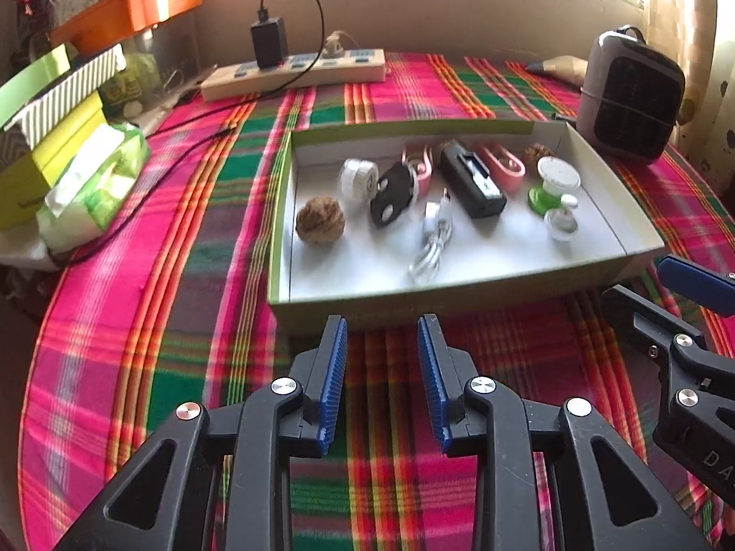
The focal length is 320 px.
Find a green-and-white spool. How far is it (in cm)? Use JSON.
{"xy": [553, 186], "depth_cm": 19.4}
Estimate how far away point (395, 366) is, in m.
0.148
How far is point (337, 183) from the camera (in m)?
0.232
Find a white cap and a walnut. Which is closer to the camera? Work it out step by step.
White cap: at (358, 178), depth ≈ 20.0 cm
Walnut: at (321, 220), depth ≈ 17.5 cm
Depths: 17.5 < 20.0
Closer: walnut
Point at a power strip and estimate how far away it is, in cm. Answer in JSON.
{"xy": [298, 68], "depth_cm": 35.5}
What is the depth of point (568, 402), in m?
0.065
